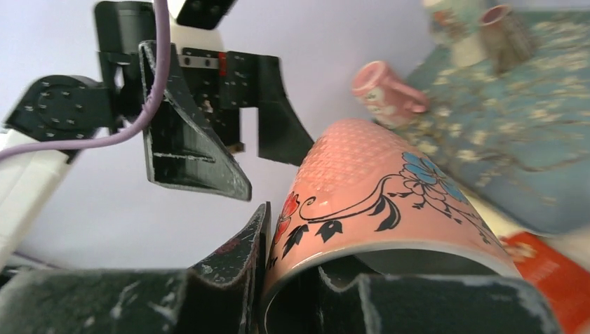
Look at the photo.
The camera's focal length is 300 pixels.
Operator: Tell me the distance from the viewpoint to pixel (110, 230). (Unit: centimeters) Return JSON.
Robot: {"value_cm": 64.1}
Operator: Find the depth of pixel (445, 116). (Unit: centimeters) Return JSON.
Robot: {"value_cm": 54.1}
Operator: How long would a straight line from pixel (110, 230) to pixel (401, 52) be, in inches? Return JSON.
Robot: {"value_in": 28.4}
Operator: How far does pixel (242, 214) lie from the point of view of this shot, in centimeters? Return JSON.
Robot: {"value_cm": 71.0}
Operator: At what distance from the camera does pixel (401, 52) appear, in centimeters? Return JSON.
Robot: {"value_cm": 63.6}
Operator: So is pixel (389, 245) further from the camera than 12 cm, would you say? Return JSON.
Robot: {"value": false}
